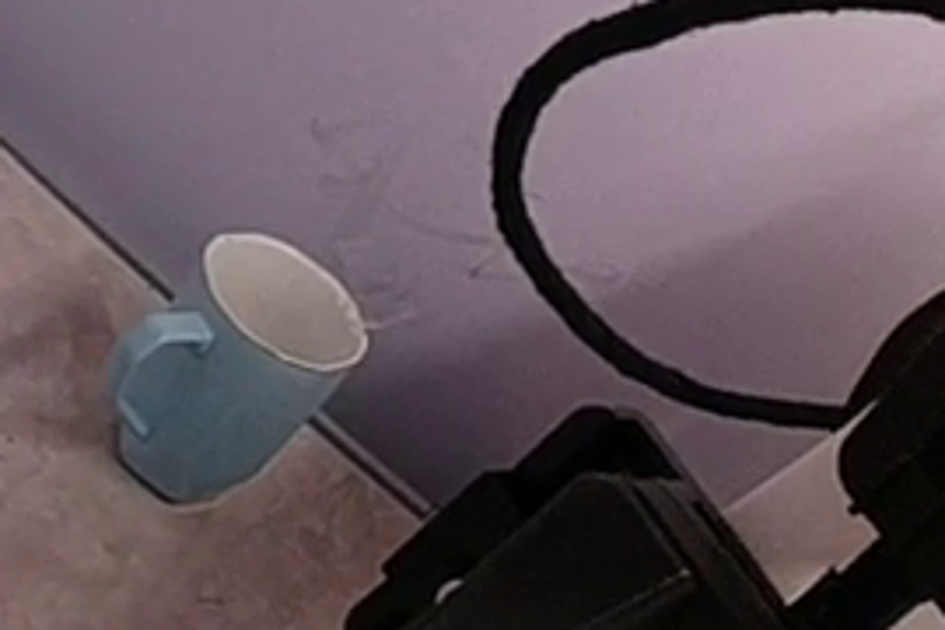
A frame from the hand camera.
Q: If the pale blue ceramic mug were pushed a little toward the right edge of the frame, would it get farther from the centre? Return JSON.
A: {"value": "no"}
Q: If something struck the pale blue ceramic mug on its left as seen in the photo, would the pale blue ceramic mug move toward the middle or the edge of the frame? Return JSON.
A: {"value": "the middle"}
